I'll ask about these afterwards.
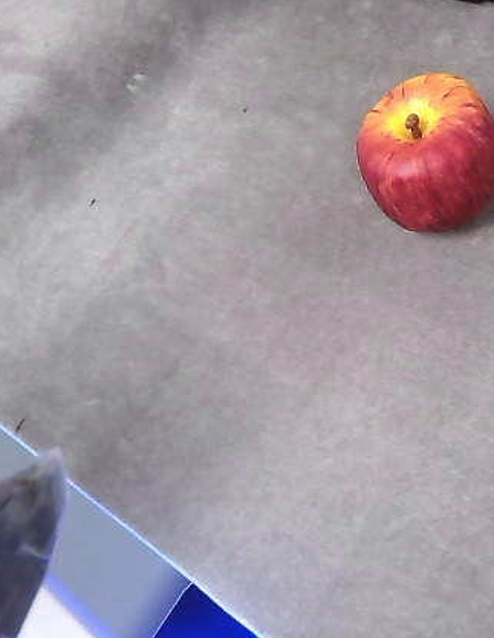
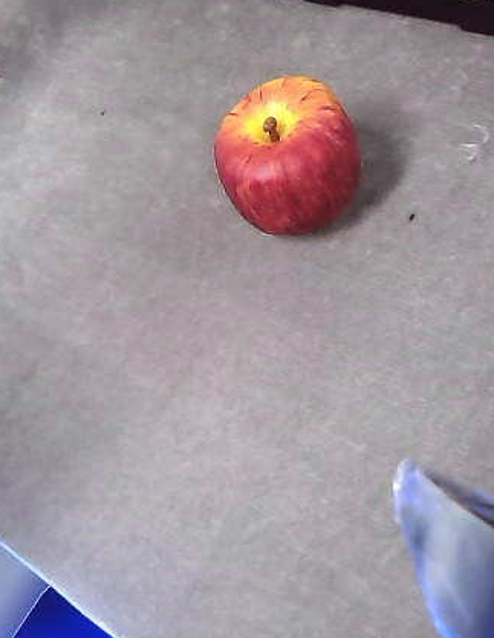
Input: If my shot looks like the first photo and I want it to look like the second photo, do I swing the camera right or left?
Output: right
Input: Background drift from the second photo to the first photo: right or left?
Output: right
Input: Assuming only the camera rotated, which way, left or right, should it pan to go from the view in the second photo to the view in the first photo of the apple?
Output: left
